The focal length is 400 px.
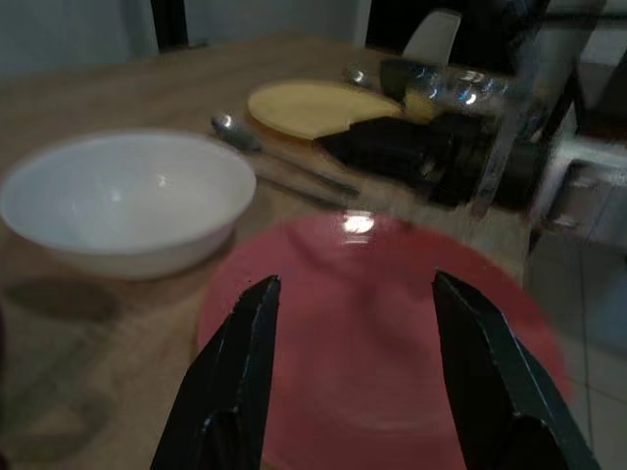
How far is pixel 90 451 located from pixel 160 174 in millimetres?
208

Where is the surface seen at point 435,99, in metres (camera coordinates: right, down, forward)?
(0.152, -0.170, 0.507)

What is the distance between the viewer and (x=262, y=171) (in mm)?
389

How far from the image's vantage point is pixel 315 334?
0.236 metres

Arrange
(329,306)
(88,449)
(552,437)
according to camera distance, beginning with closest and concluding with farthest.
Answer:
(552,437) → (88,449) → (329,306)

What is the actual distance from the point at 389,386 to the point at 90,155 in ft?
0.886

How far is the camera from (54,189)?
27.4 cm

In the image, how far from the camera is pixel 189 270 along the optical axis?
0.267 m

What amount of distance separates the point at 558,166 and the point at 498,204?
38 mm

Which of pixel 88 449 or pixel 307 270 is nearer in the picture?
pixel 88 449

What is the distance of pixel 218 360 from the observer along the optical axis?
0.075 meters

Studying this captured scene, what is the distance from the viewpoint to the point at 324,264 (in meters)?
0.279

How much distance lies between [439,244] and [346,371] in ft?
0.433

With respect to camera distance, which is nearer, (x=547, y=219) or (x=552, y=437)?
(x=552, y=437)

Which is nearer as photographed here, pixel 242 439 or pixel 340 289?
pixel 242 439

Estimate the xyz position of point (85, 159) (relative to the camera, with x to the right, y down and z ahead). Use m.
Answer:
(-0.174, -0.056, 0.301)

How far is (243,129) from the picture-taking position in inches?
16.60

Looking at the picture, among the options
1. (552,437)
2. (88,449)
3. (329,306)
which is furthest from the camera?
(329,306)

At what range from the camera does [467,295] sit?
9.2cm

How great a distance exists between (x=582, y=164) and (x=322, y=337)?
0.543 feet

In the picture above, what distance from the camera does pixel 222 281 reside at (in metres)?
0.252

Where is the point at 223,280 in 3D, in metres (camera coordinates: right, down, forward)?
(-0.058, 0.030, 0.253)

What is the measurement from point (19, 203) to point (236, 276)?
0.459 feet
